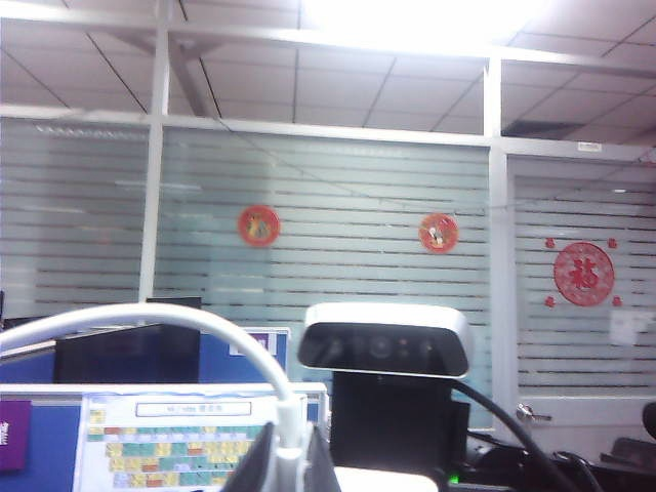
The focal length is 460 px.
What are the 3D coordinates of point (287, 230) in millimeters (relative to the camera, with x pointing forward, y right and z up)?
(1605, -170, 60)

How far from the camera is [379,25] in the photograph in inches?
75.05

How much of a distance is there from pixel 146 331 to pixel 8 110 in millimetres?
1008

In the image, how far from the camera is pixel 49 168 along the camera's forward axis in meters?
1.570

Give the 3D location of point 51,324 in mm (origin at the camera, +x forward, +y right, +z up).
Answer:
(113, -69, -19)

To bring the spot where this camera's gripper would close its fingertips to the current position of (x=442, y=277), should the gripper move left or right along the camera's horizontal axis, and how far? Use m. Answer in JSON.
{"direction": "right", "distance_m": 0.377}

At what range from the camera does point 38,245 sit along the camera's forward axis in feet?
5.064

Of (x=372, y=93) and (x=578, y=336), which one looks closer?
(x=578, y=336)

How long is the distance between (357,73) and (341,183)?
852 mm

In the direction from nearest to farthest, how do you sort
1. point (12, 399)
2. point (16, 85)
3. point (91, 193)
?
1. point (12, 399)
2. point (91, 193)
3. point (16, 85)

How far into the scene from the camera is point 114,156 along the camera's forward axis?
5.218 ft

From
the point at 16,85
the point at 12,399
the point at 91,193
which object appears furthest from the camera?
the point at 16,85

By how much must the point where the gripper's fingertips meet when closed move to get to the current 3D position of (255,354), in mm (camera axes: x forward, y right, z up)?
(12, -9, 13)

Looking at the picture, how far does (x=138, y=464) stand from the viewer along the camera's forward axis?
0.567m

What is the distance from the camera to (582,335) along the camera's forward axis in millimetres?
1648

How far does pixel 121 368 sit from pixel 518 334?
1.262m

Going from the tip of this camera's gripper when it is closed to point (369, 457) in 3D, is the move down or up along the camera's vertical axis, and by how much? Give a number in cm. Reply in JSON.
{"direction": "down", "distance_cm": 5.1}

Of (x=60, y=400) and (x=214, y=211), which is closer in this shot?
(x=60, y=400)

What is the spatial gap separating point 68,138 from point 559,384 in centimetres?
187.9

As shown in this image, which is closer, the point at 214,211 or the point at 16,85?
the point at 214,211

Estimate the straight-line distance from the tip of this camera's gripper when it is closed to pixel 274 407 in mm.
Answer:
539

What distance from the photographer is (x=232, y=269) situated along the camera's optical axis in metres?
1.581

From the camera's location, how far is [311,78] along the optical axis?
2.271 meters

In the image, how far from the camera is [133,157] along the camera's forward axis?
1596 millimetres

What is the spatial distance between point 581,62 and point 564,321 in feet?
3.157

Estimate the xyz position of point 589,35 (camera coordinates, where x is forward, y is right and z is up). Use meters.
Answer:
(1.967, 1.066, 0.894)

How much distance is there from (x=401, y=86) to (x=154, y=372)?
1.771 metres
